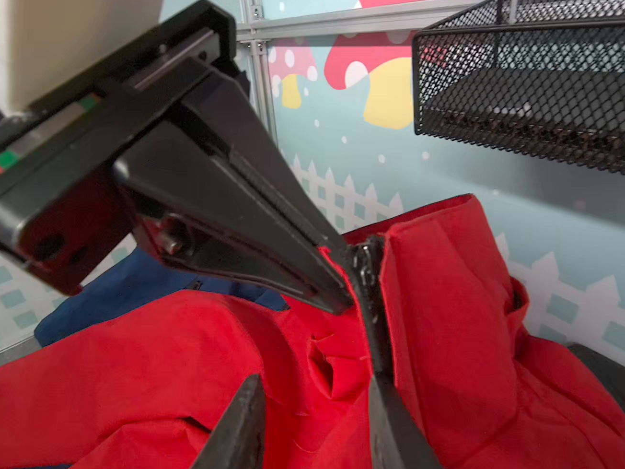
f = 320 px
Q: Tell me how far into the scene the point at (x=384, y=296) sits, measured from the camera. Use inches.
A: 3.8
Q: closest to cam between the point at (x=466, y=191) and the point at (x=564, y=195)?
A: point at (x=564, y=195)
Q: Camera distance of the point at (x=376, y=442) (inches)?
A: 3.5
